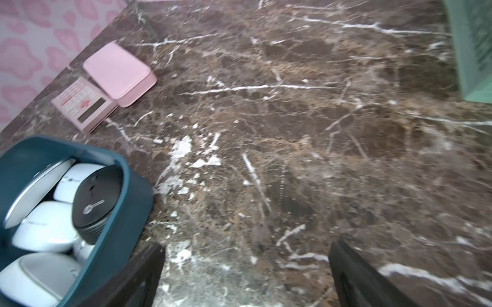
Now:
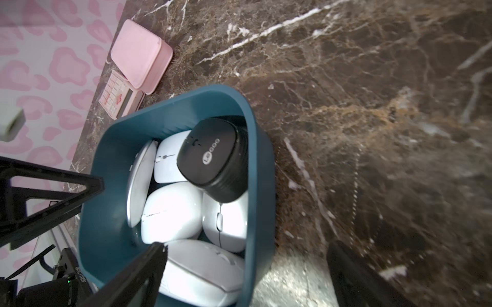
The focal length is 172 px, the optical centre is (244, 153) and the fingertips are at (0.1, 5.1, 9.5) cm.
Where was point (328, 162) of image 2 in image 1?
[268, 169]
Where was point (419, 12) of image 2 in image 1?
[313, 102]
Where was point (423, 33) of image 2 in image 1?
[314, 111]
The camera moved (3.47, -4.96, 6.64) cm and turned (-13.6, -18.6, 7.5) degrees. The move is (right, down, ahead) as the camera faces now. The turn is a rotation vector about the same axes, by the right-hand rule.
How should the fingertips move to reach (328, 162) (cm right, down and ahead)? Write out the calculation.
Match in image 1: (268, 169)
Lens distortion: small
Without the rotation = (268, 169) rotated by (13.6, 18.6, -7.5) degrees = (330, 120)
Parallax in y = 120 - 162 = -42 px
Pixels from centre = 120 - 153 = -33 px
Depth = (focal length * move down - pixels from centre * move ahead) / parallax = (172 * (-4.96) - (-33) * 6.64) / (-42) = (-853.12 - (-219.12)) / (-42) = -634 / (-42) = 15.1 cm
Right of the camera = (x - centre x) * depth / focal length = (328 - 244) * 15.1 / 172 = 7.4 cm
Down from the camera = (y - centre y) * depth / focal length = (162 - 153) * 15.1 / 172 = 0.8 cm
Offset = (right, down, depth) - fingertips = (7.4, 0.8, 15.1) - (0.1, 5.1, 9.5) = (7.3, -4.3, 5.6) cm
Would the fingertips close on that exact spot? no
